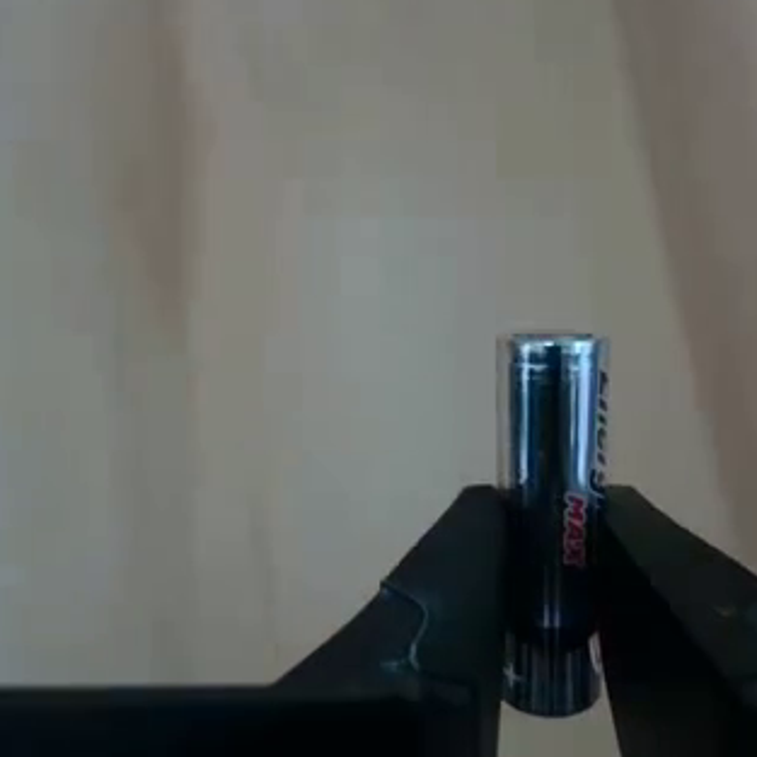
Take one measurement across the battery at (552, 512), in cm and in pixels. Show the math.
Real size ≈ 4.9 cm
Opposite edges: (552, 334), (552, 717)
Size in the image = 717 - 334 = 383 px
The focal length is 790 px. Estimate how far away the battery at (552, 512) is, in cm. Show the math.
Depth = focal length · real size / size in the image = 790 · 4.9 / 383 = 10.1 cm
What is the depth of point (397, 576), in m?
0.077
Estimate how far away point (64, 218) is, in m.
0.180
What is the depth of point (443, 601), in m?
0.071
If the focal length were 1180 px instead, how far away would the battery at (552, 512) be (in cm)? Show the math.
Depth = focal length · real size / size in the image = 1180 · 4.9 / 383 = 15.1 cm
